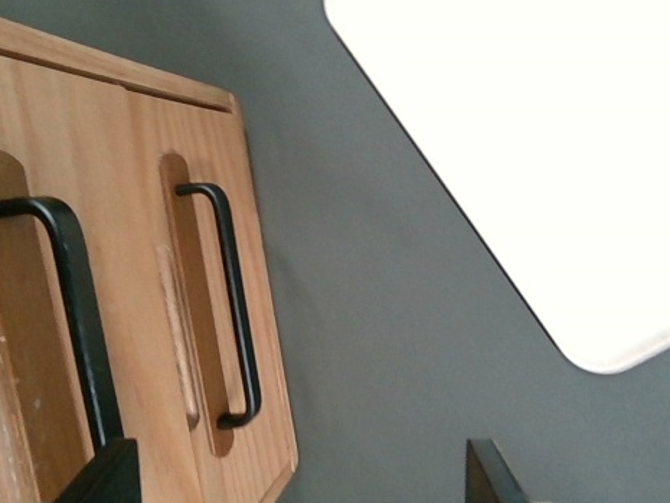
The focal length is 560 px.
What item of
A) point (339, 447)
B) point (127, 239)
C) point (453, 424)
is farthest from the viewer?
point (339, 447)

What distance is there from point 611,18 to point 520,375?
11.02 inches

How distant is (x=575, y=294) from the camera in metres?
0.432

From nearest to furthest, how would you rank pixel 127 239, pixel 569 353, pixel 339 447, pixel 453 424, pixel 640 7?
pixel 127 239 → pixel 640 7 → pixel 569 353 → pixel 453 424 → pixel 339 447

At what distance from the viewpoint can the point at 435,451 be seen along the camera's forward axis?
1.596 feet

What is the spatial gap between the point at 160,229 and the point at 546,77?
30.1 cm

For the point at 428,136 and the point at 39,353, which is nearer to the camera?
the point at 39,353

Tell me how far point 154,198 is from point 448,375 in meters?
0.282

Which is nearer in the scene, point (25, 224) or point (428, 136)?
point (25, 224)

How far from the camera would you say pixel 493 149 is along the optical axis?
43.4cm

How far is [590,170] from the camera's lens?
418 mm

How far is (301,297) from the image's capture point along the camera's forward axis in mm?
501

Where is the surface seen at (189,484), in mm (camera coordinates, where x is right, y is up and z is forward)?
(-91, -146, 342)

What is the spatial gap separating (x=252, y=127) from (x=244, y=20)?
8.9 cm

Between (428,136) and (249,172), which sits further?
(249,172)

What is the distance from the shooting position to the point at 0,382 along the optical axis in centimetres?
21.8

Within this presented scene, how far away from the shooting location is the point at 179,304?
358 mm

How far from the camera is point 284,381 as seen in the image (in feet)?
1.688

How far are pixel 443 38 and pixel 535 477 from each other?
0.369m

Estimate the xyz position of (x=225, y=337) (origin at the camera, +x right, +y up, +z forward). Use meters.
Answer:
(-0.082, -0.065, 0.413)

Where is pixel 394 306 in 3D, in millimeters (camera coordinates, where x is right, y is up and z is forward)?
(51, -47, 477)

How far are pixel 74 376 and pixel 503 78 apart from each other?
1.173 ft

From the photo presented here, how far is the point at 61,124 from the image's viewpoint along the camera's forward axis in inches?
10.70
